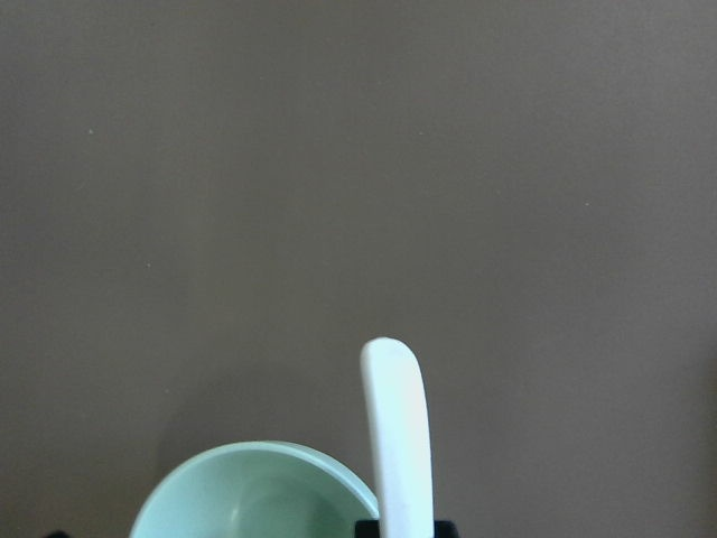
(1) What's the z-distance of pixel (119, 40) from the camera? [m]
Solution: Close to 0.329m.
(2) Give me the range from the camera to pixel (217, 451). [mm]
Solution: Pixel (217, 451) sits about 235mm away.
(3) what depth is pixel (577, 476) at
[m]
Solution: The depth is 0.254m.
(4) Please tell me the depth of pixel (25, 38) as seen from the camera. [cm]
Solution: Pixel (25, 38) sits about 34.4cm away.
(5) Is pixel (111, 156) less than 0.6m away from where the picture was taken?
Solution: Yep
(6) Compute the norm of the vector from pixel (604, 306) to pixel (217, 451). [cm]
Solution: approx 19.8cm
